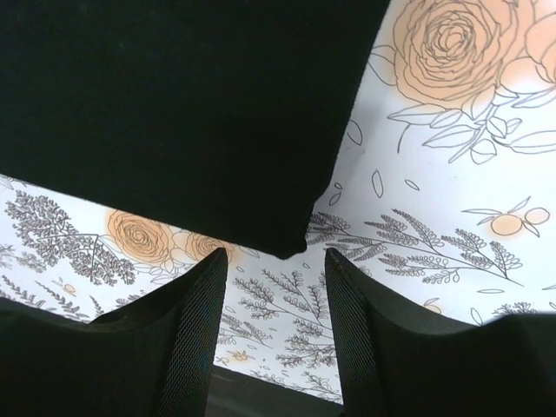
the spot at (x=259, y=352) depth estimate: 228 millimeters
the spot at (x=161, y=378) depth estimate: 68 millimeters
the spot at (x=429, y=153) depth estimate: 130 millimeters
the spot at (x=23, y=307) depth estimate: 265 millimeters
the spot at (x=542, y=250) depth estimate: 142 millimeters
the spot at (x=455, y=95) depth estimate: 117 millimeters
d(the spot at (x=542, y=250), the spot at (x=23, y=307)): 339 millimeters
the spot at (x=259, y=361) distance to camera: 235 millimeters
